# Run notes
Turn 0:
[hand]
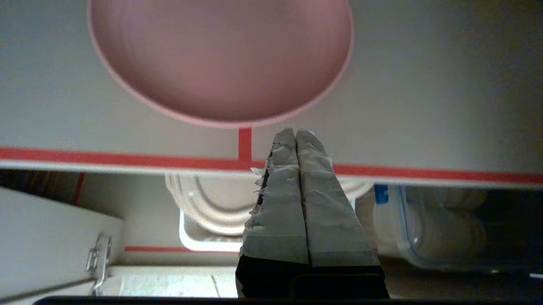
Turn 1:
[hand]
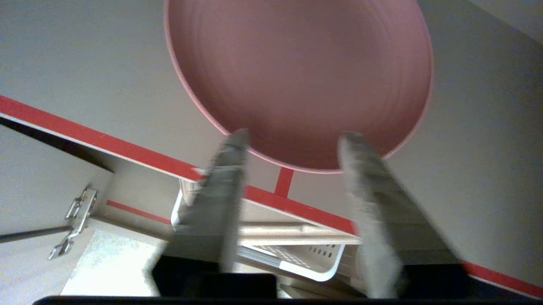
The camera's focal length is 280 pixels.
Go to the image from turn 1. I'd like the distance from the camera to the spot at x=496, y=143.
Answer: Roughly 23.9 centimeters.
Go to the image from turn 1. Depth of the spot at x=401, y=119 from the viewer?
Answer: Roughly 20.0 centimeters.
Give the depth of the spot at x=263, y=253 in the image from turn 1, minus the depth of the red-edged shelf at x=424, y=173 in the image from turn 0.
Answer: 16.2 centimeters.
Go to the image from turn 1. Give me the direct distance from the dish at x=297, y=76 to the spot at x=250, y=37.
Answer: Roughly 4.2 centimeters.
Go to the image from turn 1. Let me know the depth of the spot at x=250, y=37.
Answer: Roughly 18.9 centimeters.
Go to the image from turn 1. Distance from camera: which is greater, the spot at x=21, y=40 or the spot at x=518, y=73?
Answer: The spot at x=518, y=73.
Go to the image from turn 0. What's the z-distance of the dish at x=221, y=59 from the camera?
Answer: Roughly 21.0 centimeters.
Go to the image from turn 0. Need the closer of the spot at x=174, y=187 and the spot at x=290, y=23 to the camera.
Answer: The spot at x=290, y=23.
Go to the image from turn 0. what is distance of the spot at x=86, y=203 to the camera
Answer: Roughly 53.9 centimeters.
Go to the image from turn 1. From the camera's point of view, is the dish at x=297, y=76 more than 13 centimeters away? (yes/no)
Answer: Yes.
